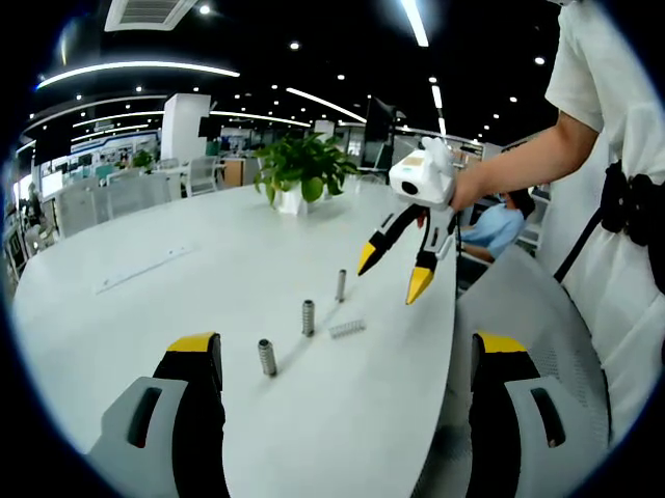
Q1. In this image, which is closer: the point at x=236, y=171 or the point at x=186, y=334?
A1. The point at x=186, y=334.

Q2. Not the pixel distance, the real one: how far is the point at x=191, y=166 from the point at x=155, y=216? Measure in cm.
A2. Around 224.1 cm.

Q3. What's the z-distance of the point at x=191, y=166 from the camera? Measure in cm.
A3. Around 225.7 cm.

Q4. What depth does the camera see the point at x=164, y=258 at? Measure in cm.
A4. Around 38.9 cm.

Q5. Is the camera more than 27 cm away from the point at x=313, y=383?
A5. No.

